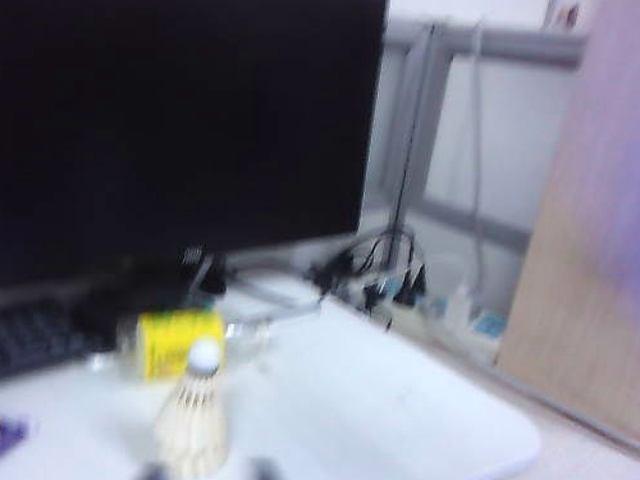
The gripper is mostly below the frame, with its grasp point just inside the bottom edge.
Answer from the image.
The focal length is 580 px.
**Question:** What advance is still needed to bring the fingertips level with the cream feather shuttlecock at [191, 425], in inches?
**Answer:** 11.2

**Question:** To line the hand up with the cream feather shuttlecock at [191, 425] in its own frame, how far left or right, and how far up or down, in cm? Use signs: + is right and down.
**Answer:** -5.8, 28.5

